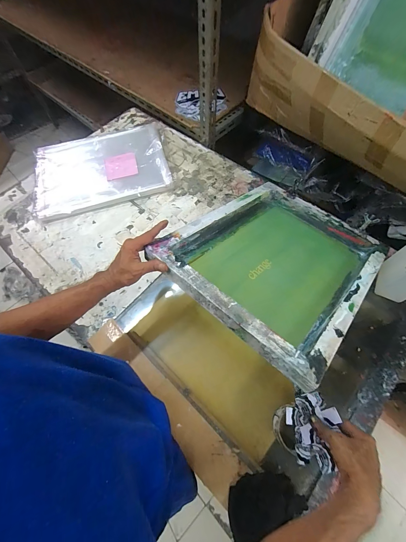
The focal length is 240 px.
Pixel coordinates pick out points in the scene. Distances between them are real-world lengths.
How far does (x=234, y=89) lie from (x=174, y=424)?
1.36 m

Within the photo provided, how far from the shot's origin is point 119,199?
743mm

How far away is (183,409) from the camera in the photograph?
50.1cm

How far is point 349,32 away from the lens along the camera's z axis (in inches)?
22.05

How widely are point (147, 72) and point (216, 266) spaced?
103.4cm

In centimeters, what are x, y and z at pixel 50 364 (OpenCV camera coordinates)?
(-16.6, 10.2, 25.7)

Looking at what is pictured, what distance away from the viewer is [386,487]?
1.02 metres

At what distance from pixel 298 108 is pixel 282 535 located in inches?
33.25

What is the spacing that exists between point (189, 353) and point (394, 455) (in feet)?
3.87

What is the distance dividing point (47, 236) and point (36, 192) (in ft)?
0.57

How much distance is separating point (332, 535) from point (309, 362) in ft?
0.66

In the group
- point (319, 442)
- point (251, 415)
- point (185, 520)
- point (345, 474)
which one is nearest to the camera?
point (345, 474)

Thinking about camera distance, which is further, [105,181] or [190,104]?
[190,104]

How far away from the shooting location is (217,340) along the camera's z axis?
594 mm

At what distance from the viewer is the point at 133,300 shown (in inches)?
24.23

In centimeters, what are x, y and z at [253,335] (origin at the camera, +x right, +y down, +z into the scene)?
(7.9, 10.2, 37.1)

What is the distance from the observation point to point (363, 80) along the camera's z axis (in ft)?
1.85

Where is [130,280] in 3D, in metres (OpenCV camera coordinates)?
(-0.136, 0.017, 0.439)

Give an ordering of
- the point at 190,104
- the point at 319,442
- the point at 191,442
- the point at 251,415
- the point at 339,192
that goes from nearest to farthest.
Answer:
the point at 319,442 < the point at 191,442 < the point at 251,415 < the point at 339,192 < the point at 190,104

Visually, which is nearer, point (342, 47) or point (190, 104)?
point (342, 47)

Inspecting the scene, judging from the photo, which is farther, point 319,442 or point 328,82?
point 328,82

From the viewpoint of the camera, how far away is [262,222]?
62.4 centimetres

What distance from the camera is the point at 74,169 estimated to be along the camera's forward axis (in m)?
0.79
